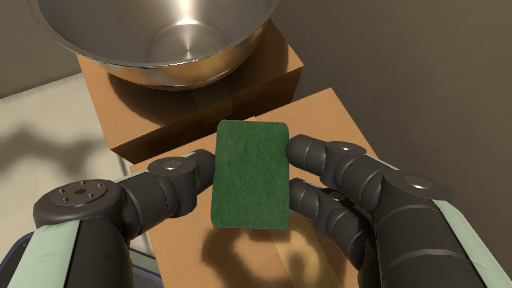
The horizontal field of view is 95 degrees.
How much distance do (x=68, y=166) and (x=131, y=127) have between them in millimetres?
952

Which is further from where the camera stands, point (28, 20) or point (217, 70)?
point (28, 20)

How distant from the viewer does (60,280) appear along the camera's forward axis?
54 mm

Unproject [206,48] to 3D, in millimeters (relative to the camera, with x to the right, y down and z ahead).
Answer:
(-76, -147, 361)

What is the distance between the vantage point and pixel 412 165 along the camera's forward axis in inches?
16.61

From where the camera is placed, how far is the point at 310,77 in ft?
2.03

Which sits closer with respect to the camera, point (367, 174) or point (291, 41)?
point (367, 174)

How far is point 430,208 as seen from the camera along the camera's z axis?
0.07 meters

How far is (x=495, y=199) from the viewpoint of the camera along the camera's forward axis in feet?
1.03

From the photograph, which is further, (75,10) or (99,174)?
(99,174)

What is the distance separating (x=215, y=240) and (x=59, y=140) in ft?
3.76

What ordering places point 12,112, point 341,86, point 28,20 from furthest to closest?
point 12,112, point 28,20, point 341,86

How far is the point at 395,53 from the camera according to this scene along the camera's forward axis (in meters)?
0.36

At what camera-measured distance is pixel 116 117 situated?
316 mm

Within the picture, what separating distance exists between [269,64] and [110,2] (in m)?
0.23

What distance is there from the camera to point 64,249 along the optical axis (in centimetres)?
6.2

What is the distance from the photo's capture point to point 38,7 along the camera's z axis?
0.22 m

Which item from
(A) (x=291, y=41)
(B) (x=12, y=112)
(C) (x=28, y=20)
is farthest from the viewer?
(B) (x=12, y=112)

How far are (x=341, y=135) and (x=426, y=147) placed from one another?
17.0cm

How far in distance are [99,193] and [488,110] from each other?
0.39 m

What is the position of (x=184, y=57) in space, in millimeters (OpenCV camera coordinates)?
(-108, -130, 354)

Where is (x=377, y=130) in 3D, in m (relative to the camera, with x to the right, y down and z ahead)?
(0.242, -0.027, 0.468)

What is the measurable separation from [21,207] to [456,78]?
1.40 m
